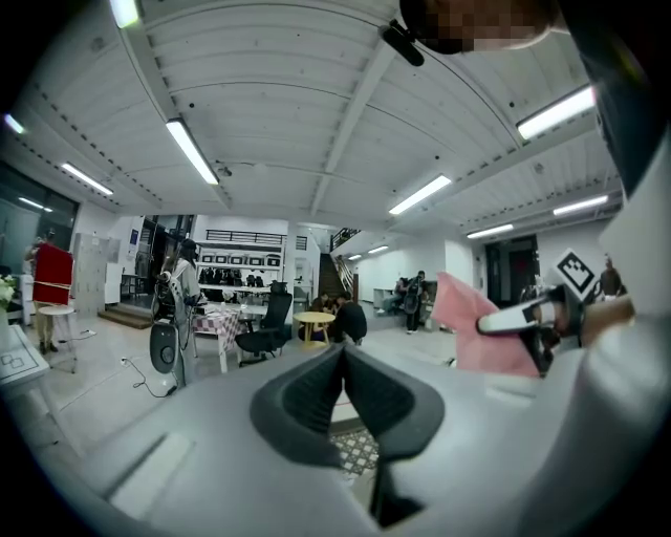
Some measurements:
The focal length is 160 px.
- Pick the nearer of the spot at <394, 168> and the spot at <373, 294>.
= spot at <394, 168>
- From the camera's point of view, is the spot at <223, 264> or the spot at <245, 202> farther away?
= spot at <245, 202>
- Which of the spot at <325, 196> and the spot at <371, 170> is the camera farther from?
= spot at <325, 196>
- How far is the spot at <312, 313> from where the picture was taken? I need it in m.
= 2.35
